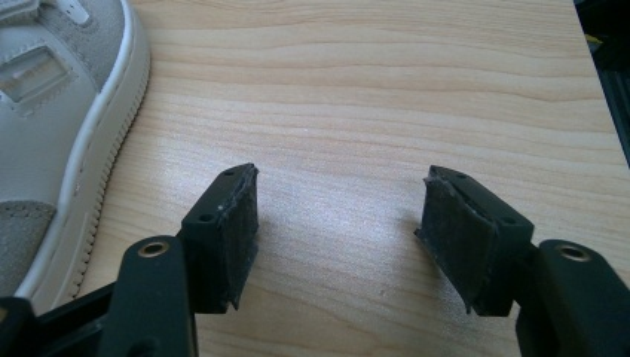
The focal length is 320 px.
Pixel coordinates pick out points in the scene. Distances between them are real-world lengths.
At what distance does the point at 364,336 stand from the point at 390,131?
0.07m

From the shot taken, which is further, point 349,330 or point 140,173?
point 140,173

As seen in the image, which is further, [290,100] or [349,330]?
[290,100]

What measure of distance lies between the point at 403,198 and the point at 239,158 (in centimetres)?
6.2

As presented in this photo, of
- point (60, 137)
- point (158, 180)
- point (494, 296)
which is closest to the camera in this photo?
point (494, 296)

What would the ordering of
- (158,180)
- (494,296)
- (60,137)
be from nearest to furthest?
(494,296) → (60,137) → (158,180)

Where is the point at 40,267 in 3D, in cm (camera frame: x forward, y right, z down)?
(8.4, -7.1, 2.3)

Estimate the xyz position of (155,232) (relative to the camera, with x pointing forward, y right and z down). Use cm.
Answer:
(10.7, -5.3, 1.8)

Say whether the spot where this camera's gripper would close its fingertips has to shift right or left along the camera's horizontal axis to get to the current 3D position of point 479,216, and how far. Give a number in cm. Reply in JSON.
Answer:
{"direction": "right", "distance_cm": 2.7}

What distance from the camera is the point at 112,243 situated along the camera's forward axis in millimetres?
105

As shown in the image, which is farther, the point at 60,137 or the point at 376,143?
the point at 376,143

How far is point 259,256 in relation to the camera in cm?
10.4

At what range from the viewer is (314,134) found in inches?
5.00

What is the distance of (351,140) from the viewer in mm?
126

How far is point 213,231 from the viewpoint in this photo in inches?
2.58

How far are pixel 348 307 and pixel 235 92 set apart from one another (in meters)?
0.10

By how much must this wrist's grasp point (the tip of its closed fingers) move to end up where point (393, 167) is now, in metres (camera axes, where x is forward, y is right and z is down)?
(0.008, 0.020, -0.013)

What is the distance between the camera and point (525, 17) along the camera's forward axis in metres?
0.16

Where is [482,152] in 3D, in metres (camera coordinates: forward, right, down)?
(0.124, 0.065, -0.010)

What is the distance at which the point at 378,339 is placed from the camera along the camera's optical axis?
0.09 metres

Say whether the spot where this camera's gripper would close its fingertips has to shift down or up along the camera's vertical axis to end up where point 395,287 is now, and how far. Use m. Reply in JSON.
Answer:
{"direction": "down", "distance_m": 0.025}

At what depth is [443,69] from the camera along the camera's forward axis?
145 mm

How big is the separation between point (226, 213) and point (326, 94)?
0.275 feet

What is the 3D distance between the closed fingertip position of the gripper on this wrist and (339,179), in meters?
0.01

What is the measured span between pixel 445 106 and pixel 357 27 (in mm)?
61

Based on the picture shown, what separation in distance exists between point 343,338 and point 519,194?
8.0cm

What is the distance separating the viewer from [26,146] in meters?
0.08
